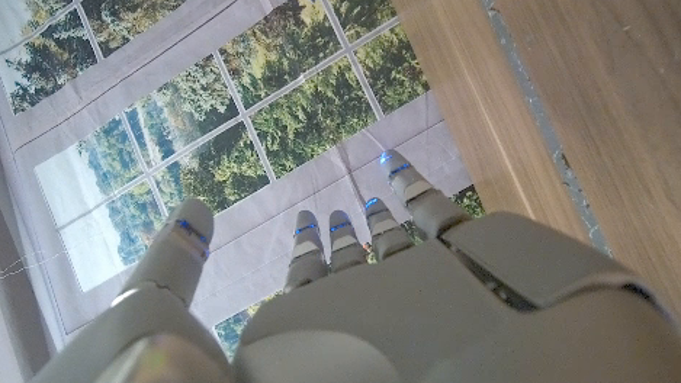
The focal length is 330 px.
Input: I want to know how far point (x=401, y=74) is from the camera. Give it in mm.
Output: 503
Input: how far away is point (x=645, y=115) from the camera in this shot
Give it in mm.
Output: 151
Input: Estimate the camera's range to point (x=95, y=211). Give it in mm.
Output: 567
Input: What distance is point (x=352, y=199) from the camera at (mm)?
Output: 510
